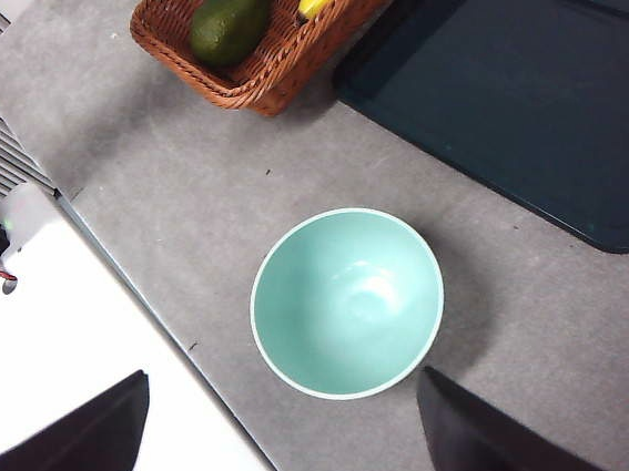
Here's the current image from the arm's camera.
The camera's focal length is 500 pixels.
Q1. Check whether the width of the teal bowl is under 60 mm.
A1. No.

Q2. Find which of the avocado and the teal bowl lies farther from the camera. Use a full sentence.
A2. Of the avocado and the teal bowl, the more distant from the viewpoint is the avocado.

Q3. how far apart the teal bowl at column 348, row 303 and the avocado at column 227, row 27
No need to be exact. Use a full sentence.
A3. The teal bowl and the avocado are 273 mm apart.

